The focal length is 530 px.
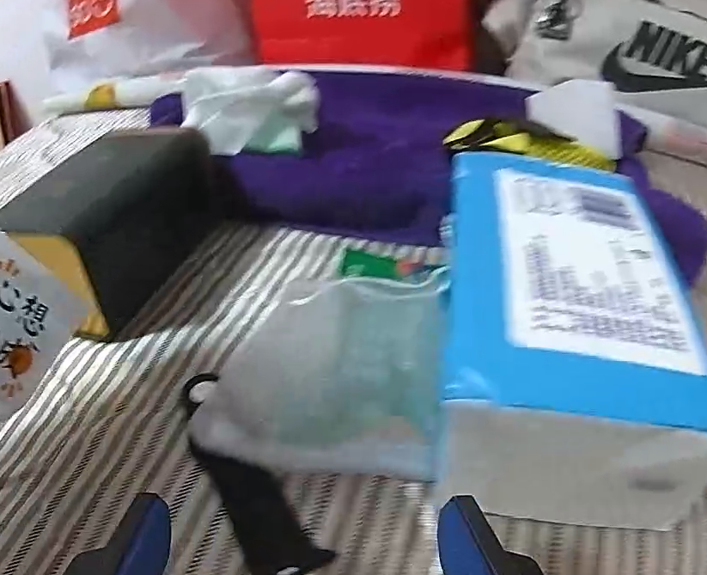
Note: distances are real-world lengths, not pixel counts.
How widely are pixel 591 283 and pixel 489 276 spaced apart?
0.04 m

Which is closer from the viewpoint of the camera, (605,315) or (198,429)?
(605,315)

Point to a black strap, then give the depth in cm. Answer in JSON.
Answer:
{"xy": [255, 514], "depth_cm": 16.2}

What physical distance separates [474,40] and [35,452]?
51.8cm

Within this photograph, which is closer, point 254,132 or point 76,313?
point 76,313

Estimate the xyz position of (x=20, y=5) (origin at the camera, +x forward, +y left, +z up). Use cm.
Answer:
(65.6, 52.3, 49.3)

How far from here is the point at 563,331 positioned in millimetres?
142

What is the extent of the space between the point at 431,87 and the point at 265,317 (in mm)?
287

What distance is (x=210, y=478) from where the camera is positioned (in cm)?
17.4

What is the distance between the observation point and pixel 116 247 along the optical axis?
0.735ft

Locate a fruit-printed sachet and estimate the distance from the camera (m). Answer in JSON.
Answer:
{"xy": [3, 316], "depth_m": 0.166}

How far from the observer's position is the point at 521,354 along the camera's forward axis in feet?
0.45

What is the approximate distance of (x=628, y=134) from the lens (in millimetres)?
358

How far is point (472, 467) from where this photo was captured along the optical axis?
141 millimetres

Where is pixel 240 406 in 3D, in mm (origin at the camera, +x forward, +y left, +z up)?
(190, 42, -44)

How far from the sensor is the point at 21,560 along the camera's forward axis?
5.64 inches

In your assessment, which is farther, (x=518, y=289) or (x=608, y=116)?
(x=608, y=116)

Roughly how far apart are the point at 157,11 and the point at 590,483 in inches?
21.99

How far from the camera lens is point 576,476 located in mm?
136

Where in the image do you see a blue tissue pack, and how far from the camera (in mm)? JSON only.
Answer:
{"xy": [577, 299], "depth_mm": 153}

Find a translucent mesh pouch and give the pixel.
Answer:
[345,376]
